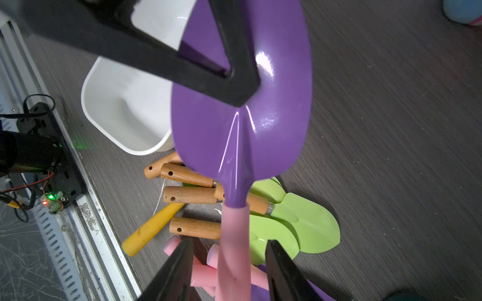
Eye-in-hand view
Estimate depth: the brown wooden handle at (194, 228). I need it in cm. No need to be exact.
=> 25
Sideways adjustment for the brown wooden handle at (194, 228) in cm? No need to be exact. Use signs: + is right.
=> -6
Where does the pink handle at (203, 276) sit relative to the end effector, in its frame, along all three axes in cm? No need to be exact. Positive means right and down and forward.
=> (-4, 15, 7)
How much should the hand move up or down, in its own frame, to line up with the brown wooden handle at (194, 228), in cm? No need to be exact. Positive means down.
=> 11
